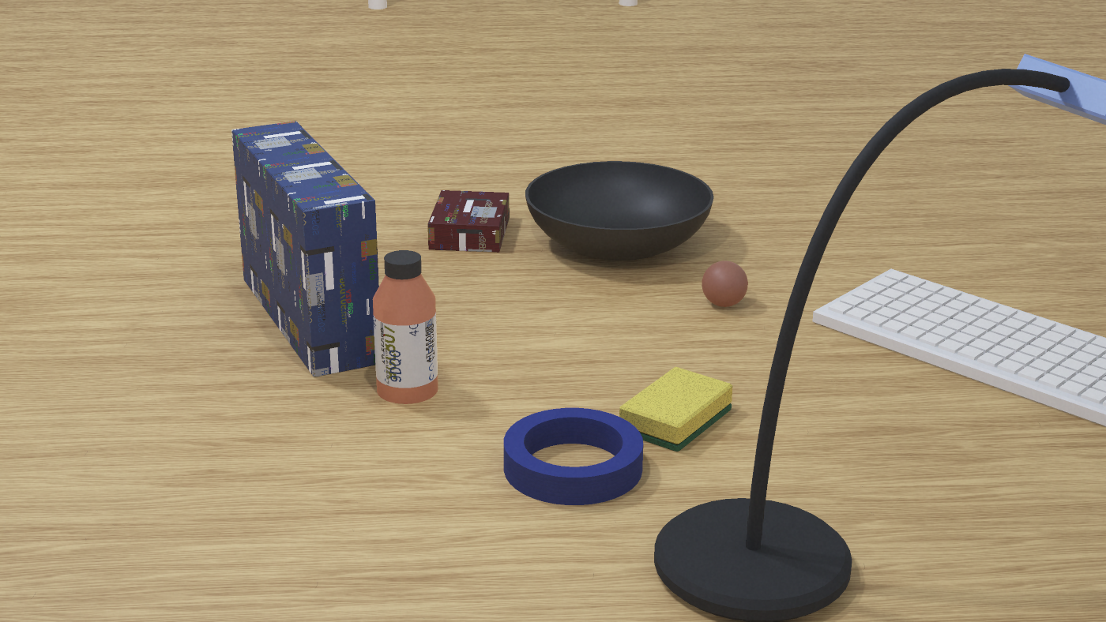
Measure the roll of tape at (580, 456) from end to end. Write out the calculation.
Physical span ≈ 10.4 cm
Edges: (504, 456), (642, 456)
Apparent span = 642 − 504 = 138 px
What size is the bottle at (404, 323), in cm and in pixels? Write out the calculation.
Physical span ≈ 12.8 cm
Edges: (402, 250), (407, 403)
Apparent span = √((407 − 402)² + (403 − 250)²) = 153 px
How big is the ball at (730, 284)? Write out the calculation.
Physical span ≈ 4.2 cm
Edges: (701, 284), (747, 284)
Apparent span = 747 − 701 = 46 px
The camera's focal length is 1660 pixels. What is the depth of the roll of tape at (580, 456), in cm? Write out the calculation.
Distance = focal length × physical span ÷ apparent span = 1660 × 10.4 ÷ 138 = 125.1 cm
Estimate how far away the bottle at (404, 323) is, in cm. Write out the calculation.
Distance = focal length × physical span ÷ apparent span = 1660 × 12.8 ÷ 153 = 138.9 cm
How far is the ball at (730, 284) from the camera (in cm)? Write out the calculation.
Distance = focal length × physical span ÷ apparent span = 1660 × 4.2 ÷ 46 = 151.6 cm
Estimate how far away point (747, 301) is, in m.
1.55
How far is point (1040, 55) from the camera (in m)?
2.29
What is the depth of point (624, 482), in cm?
123.9
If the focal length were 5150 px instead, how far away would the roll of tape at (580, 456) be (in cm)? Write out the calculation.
Distance = focal length × physical span ÷ apparent span = 5150 × 10.4 ÷ 138 = 388.1 cm
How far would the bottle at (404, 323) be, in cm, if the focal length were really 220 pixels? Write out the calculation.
Distance = focal length × physical span ÷ apparent span = 220 × 12.8 ÷ 153 = 18.4 cm
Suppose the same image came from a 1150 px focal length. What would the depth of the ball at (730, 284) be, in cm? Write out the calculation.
Distance = focal length × physical span ÷ apparent span = 1150 × 4.2 ÷ 46 = 105.0 cm
